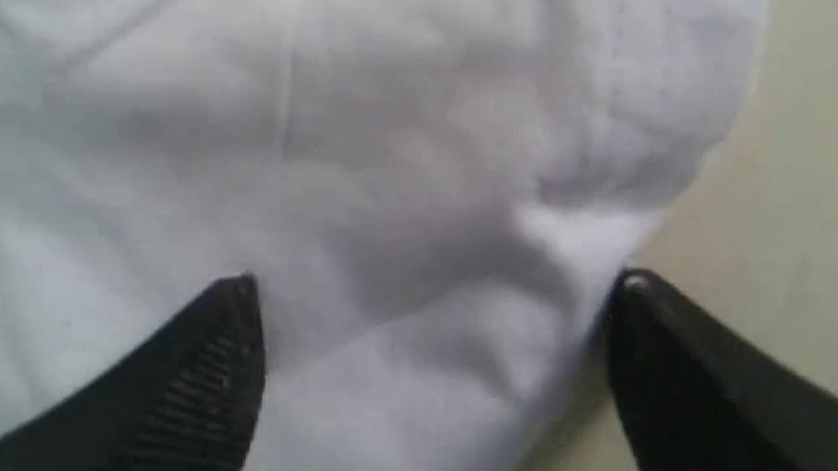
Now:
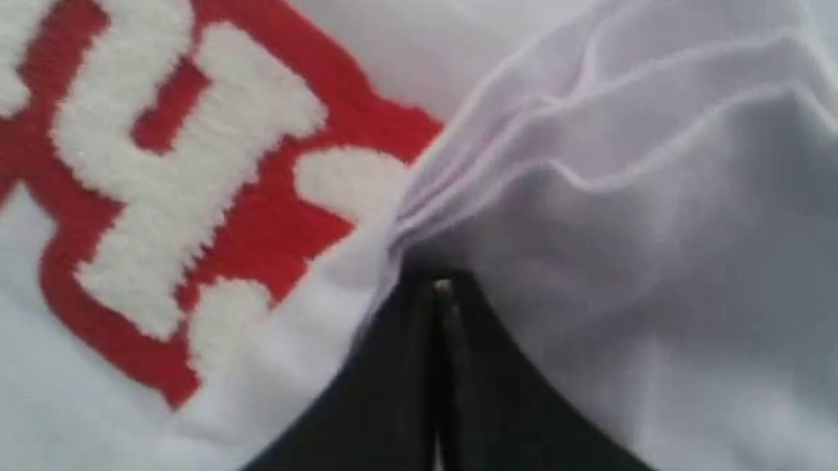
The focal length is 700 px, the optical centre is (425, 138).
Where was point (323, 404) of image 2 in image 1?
on the gripper
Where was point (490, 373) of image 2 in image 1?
on the gripper
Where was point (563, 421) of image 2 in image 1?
on the gripper
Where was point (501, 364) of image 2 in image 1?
on the gripper
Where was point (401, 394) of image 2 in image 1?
on the gripper
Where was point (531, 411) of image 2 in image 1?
on the gripper
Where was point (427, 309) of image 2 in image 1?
on the gripper
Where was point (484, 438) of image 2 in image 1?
on the gripper
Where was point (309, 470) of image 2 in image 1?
on the gripper
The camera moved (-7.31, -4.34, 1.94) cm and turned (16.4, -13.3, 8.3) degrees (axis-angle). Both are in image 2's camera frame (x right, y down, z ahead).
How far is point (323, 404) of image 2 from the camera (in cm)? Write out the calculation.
Match in image 1: it moves with the camera, so can't triangulate
Depth by eye ≈ 7.8 cm
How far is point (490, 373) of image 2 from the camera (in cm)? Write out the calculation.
Match in image 1: it moves with the camera, so can't triangulate
Depth by eye ≈ 8.3 cm
